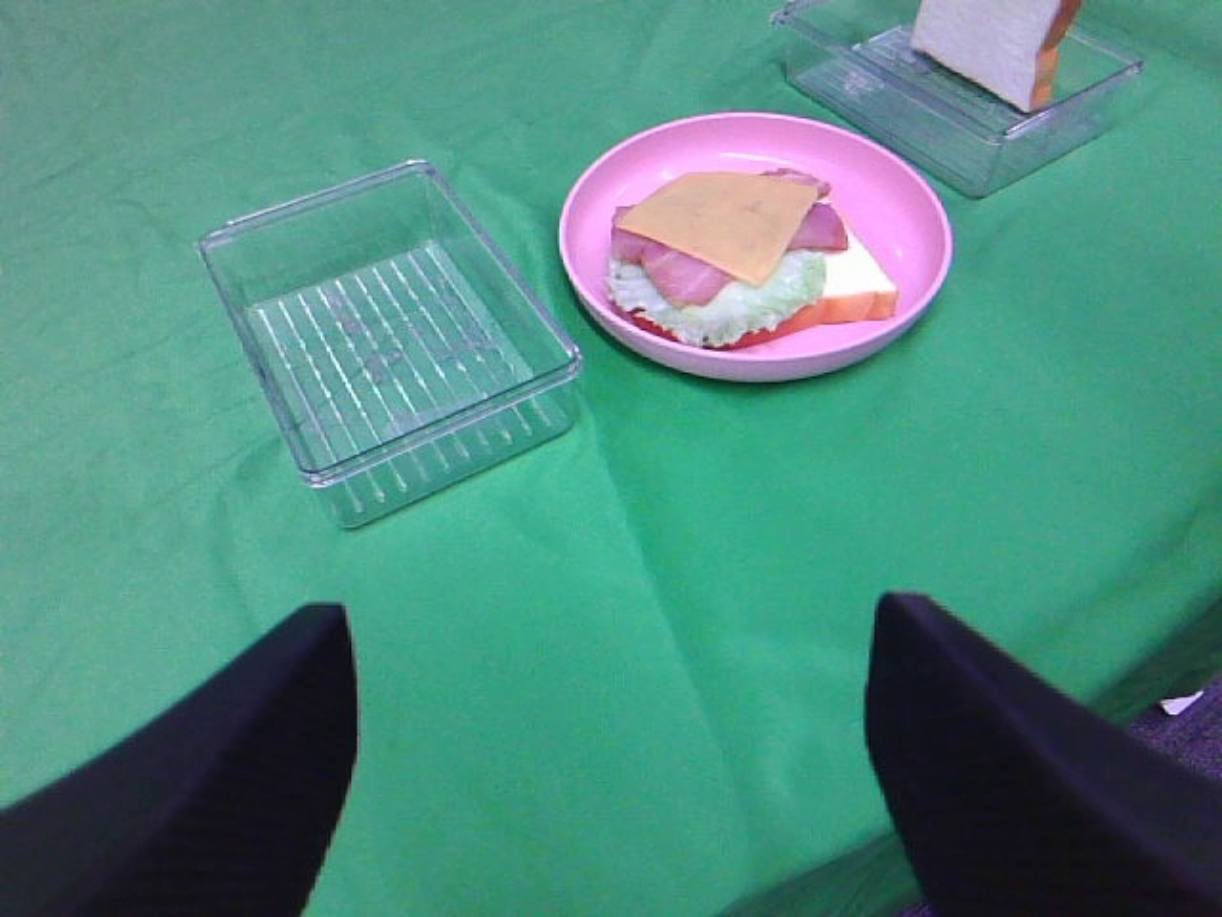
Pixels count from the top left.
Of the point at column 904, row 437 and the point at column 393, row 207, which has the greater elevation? the point at column 393, row 207
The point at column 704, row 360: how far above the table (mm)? about 23 mm
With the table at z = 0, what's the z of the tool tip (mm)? about 243 mm
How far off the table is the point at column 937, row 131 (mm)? about 27 mm
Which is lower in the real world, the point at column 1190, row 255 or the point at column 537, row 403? the point at column 1190, row 255
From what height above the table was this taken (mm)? about 355 mm
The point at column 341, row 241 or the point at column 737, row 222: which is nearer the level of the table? the point at column 341, row 241
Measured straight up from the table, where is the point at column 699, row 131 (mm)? about 29 mm
